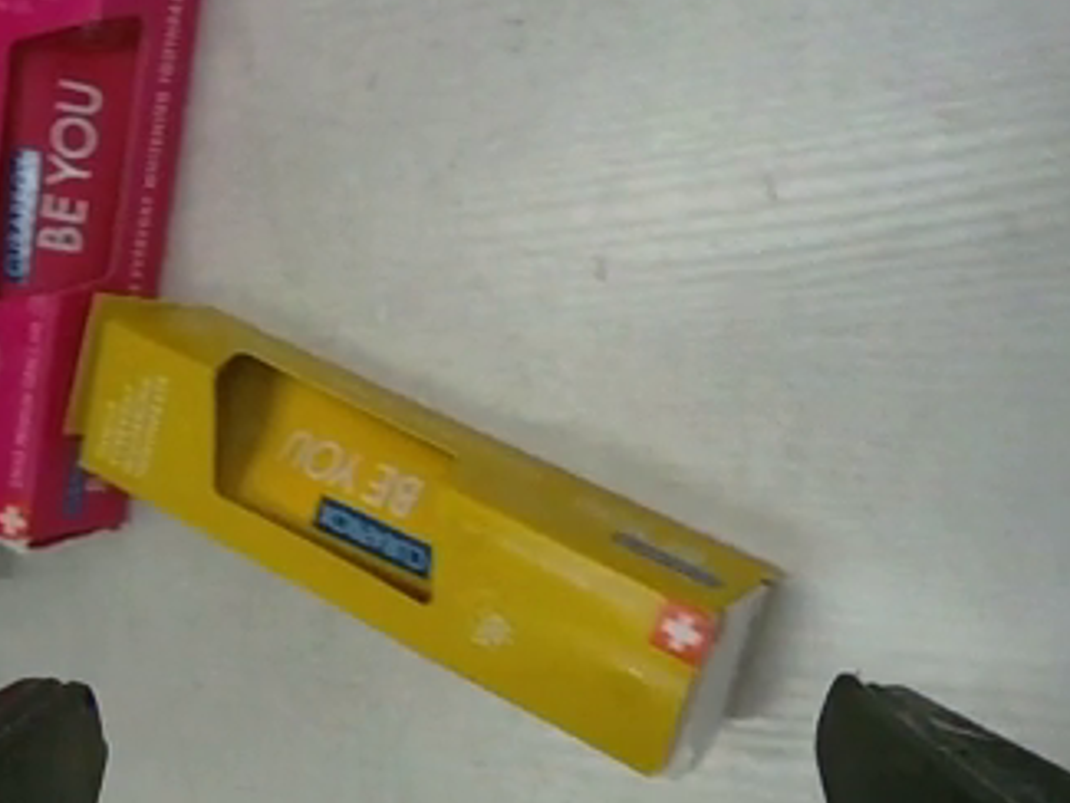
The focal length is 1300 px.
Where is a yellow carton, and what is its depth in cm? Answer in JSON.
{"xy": [607, 617], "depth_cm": 24.2}
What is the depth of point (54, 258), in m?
0.31
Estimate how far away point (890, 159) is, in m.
0.24
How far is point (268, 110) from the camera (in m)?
0.31
